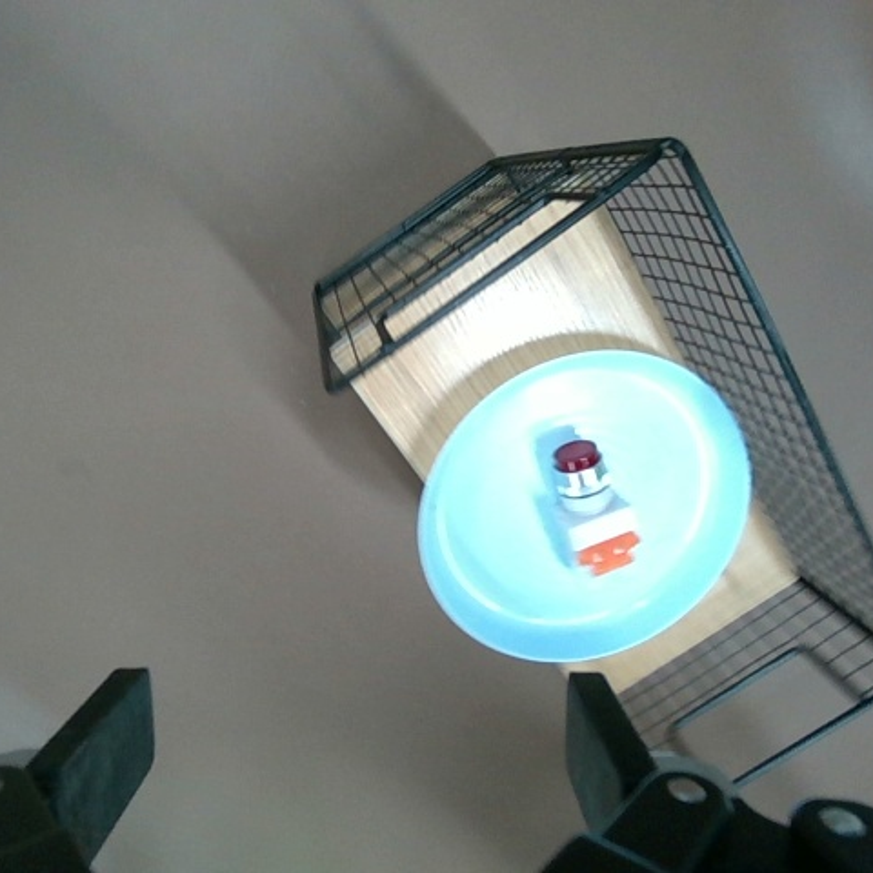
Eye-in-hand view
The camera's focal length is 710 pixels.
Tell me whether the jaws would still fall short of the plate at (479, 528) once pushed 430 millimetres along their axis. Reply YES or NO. NO
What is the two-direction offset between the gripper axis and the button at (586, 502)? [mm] right 105, up 14
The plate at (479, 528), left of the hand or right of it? right
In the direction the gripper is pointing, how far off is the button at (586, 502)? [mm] 207
